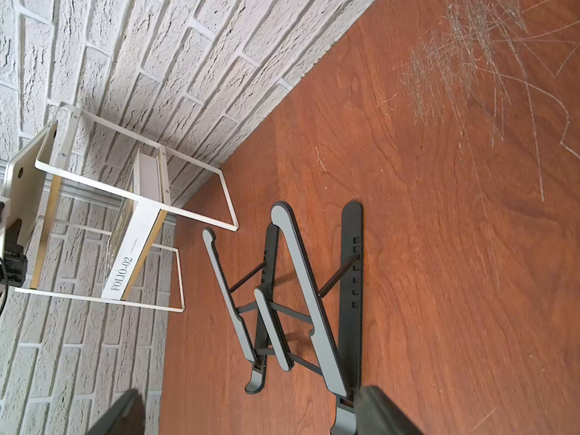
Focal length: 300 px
- the black folding stand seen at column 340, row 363 sideways correction: Right: 9.1 centimetres
